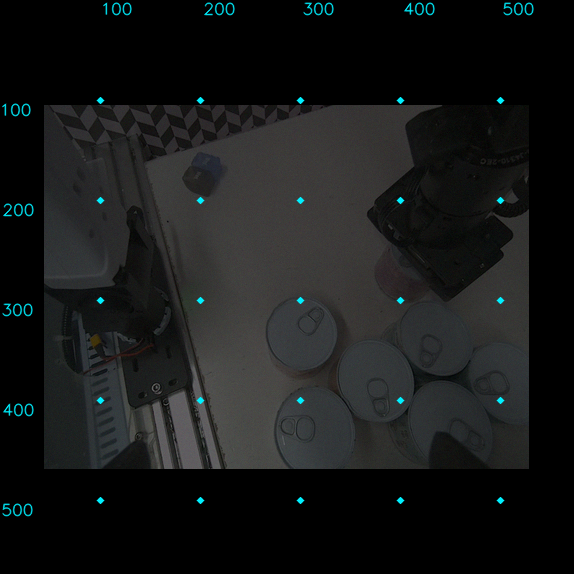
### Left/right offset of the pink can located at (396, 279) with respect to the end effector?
The left-right offset of the pink can located at (396, 279) with respect to the end effector is 13.9 cm right.

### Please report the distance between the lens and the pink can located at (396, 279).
The camera is separated from the pink can located at (396, 279) by 32.5 cm.

